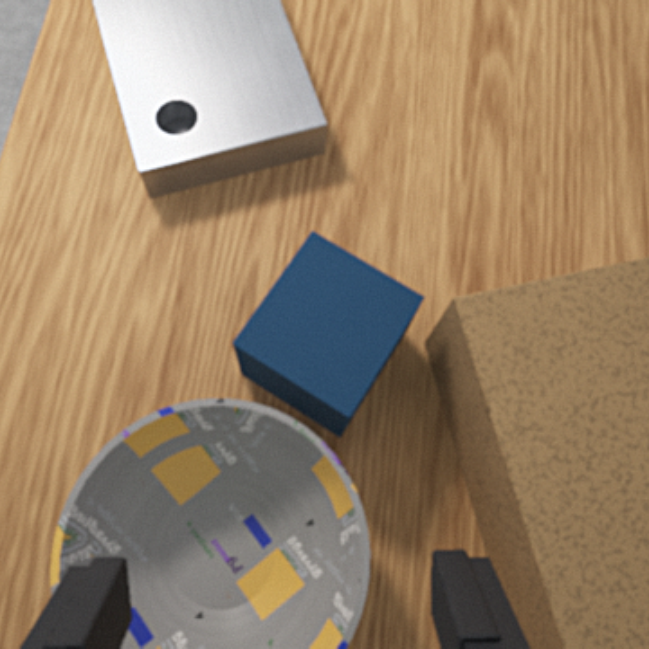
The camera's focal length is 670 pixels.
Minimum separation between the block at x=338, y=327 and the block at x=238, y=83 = 6.6 cm
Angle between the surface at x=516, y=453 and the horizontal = 1 degree
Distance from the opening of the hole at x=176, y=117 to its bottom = 1.5 cm
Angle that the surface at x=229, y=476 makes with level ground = 37 degrees
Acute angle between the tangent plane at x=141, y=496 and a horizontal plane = 44 degrees
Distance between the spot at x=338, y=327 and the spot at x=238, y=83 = 14.9 cm
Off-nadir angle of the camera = 19 degrees
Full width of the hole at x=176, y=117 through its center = 2.2 cm
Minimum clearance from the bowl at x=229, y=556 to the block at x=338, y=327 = 1.1 cm
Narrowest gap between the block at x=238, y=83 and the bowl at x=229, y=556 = 12.3 cm
